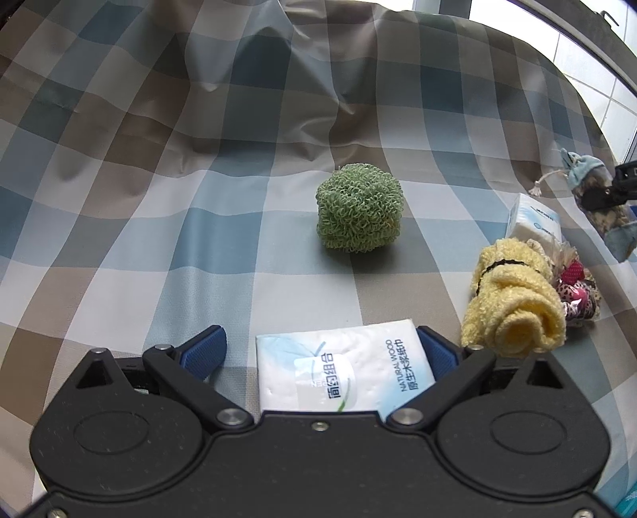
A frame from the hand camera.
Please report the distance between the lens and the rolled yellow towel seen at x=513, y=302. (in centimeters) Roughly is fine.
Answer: 11
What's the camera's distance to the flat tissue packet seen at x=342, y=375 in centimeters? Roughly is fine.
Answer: 11
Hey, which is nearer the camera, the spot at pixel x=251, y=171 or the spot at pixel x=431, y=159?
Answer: spot at pixel x=251, y=171
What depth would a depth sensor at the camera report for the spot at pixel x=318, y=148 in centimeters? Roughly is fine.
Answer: 31
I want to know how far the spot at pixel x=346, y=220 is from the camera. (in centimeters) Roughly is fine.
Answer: 18
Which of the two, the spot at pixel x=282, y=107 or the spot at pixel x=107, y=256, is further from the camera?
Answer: spot at pixel x=282, y=107
